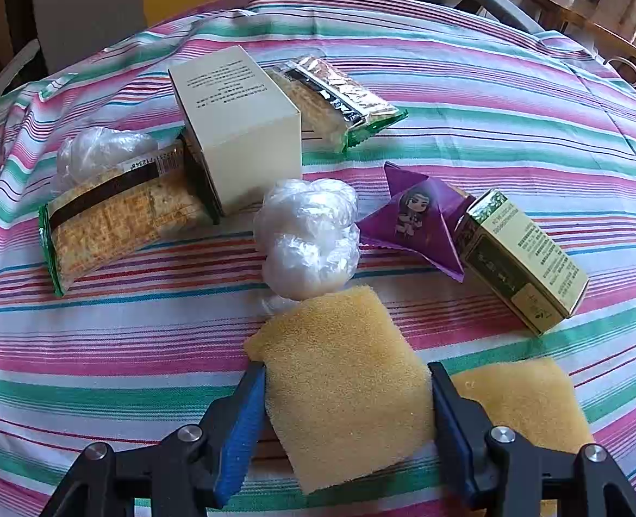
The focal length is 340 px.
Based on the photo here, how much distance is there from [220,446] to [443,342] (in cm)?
11.3

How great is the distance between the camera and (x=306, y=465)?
0.092 m

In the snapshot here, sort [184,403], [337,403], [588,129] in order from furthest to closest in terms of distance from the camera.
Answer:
1. [588,129]
2. [184,403]
3. [337,403]

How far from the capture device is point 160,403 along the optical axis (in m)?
0.131

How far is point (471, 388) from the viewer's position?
113mm

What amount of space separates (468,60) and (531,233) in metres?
0.236

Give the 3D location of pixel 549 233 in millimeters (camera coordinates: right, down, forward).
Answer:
(147, -18, 176)

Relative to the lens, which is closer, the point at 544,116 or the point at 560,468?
the point at 560,468

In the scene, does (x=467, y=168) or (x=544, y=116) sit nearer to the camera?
(x=467, y=168)

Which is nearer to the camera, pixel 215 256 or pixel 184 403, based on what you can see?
pixel 184 403

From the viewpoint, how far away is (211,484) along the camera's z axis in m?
0.060

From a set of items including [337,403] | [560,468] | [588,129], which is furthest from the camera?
[588,129]

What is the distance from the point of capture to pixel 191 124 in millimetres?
146

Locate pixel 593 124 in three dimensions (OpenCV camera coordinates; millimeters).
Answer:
(284, -149, 241)

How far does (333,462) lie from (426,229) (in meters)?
0.103

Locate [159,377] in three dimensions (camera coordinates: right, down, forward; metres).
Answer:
(-0.075, 0.054, 0.137)

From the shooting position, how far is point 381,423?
0.091 meters

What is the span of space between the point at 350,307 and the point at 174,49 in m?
0.311

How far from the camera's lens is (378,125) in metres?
0.196

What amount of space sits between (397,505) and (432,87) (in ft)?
0.945

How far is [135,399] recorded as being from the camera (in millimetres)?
131

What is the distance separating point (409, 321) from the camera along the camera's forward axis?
0.151 meters

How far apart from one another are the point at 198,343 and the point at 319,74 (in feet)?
0.638
